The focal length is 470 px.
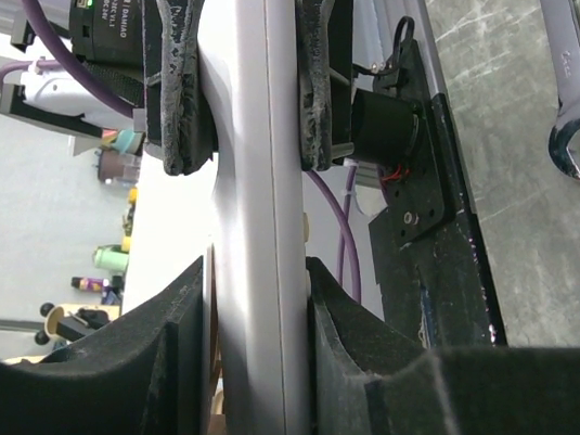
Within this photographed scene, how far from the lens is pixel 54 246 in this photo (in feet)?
9.308

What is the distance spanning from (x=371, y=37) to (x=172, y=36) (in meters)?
0.483

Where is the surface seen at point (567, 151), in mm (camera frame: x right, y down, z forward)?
(163, -39, 278)

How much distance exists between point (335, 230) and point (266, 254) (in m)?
0.460

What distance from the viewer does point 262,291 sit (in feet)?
0.320

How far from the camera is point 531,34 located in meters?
0.327

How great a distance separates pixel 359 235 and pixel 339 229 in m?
0.049

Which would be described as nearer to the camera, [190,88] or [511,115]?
[190,88]

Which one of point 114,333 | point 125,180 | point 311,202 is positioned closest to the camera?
point 114,333

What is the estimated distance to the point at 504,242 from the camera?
0.322 m

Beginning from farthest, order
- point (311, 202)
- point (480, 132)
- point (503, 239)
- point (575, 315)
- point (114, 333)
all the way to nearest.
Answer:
point (311, 202) → point (480, 132) → point (503, 239) → point (575, 315) → point (114, 333)

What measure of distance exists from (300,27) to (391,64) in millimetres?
403

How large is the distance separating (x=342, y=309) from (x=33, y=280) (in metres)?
3.074

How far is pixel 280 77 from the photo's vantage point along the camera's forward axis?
0.303 ft

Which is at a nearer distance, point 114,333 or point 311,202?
point 114,333

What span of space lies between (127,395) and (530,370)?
0.046m

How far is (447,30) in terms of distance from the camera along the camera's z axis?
417 millimetres

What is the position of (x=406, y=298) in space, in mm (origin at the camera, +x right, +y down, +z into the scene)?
(98, 69, 405)

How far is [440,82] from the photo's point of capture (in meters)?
0.419

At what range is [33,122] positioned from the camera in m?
0.416

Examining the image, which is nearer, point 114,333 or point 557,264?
point 114,333

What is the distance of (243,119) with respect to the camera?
93 mm

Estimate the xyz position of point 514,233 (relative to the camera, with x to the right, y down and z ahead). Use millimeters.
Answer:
(149, 11, 315)
